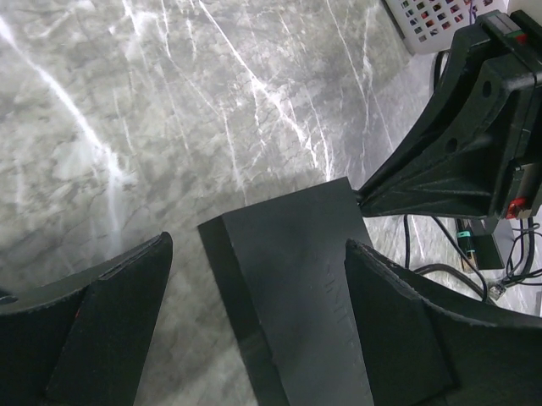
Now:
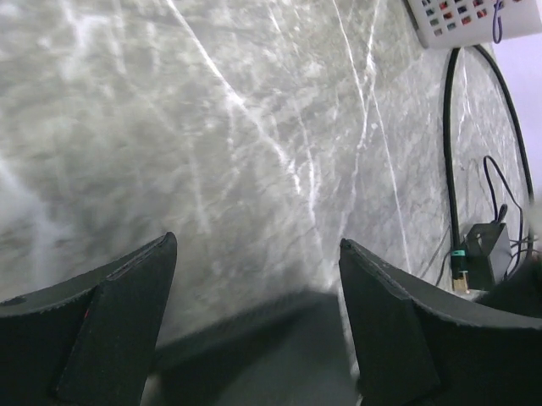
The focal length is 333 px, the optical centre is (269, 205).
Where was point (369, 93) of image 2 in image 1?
[368, 88]
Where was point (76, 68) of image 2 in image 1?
[134, 51]
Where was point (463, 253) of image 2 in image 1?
[468, 234]
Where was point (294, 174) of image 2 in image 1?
[311, 150]
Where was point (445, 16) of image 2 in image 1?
[427, 24]
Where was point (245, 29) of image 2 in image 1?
[261, 29]
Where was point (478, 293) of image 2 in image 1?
[487, 273]
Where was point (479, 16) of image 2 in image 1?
[457, 20]
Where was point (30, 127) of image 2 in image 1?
[102, 93]
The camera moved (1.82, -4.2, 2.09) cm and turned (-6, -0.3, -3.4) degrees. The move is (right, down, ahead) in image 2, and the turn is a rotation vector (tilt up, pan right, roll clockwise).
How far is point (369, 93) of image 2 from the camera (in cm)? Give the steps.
In image 1: (368, 88)
Lens distortion: small
With the camera's turn undone = (368, 88) rotated by (6, 0.3, 3.4) degrees = (382, 54)
Shift in y = 54 - 93 = -39 px
Pixels from centre = 54 - 205 = -151 px
Depth = (focal length * move down - pixels from centre * move ahead) / shift = (333 * (-4.2) - (-151) * 2.09) / (-39) = (-1398.6 - (-315.59)) / (-39) = -1083.01 / (-39) = 27.8 cm
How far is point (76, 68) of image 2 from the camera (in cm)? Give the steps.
In image 1: (134, 51)
Lens distortion: small
With the camera's turn undone = (134, 51) rotated by (6, 0.3, 3.4) degrees = (139, -2)
Shift in y = -2 - 68 = -70 px
Pixels from centre = -2 - 205 = -207 px
Depth = (focal length * move down - pixels from centre * move ahead) / shift = (333 * (-4.2) - (-207) * 2.09) / (-70) = (-1398.6 - (-432.63)) / (-70) = -965.97 / (-70) = 13.8 cm
